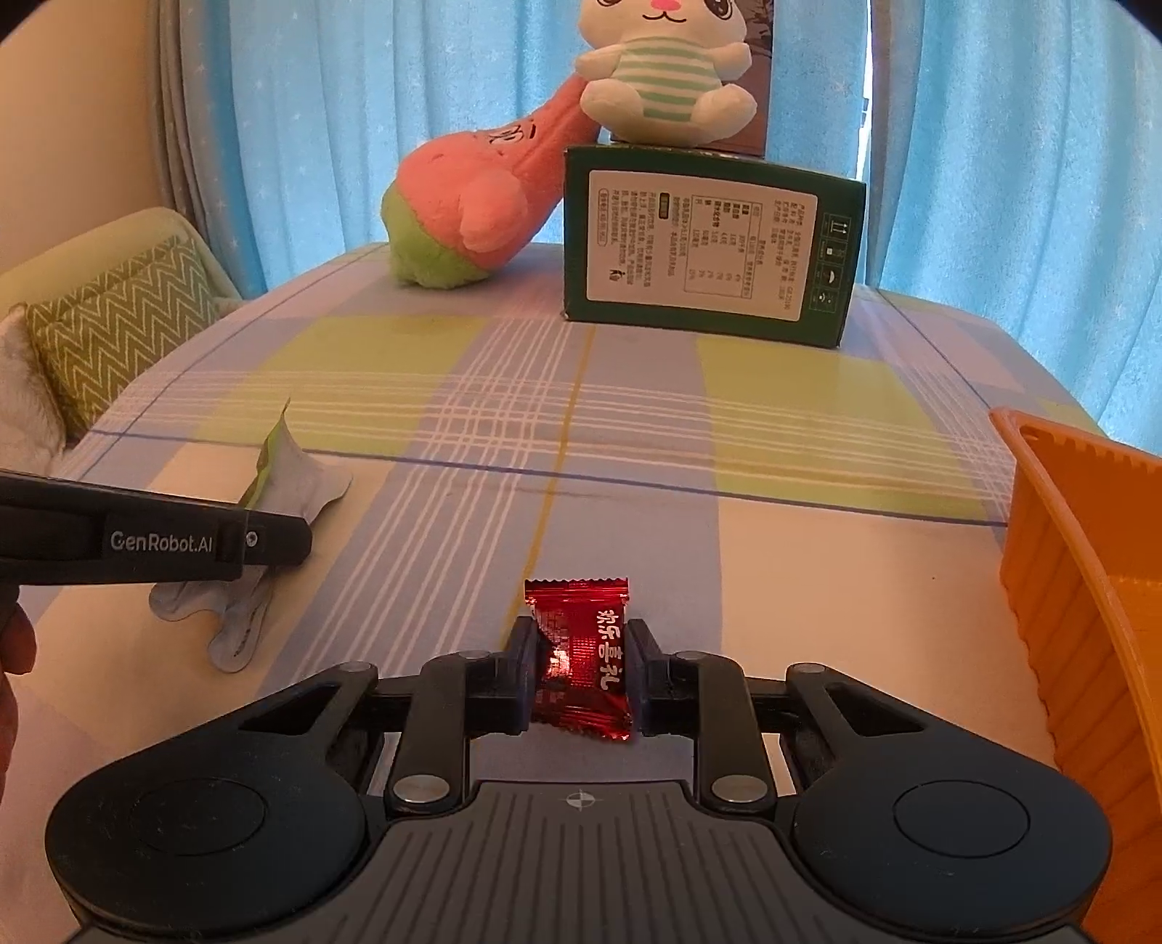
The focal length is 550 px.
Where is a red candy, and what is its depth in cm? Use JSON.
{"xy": [579, 614], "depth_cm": 14.9}
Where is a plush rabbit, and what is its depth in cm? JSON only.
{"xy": [659, 64], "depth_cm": 27.7}
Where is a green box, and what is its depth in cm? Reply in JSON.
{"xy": [688, 240], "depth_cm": 32.9}
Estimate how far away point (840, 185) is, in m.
0.286
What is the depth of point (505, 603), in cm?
18.8
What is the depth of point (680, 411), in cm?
28.4
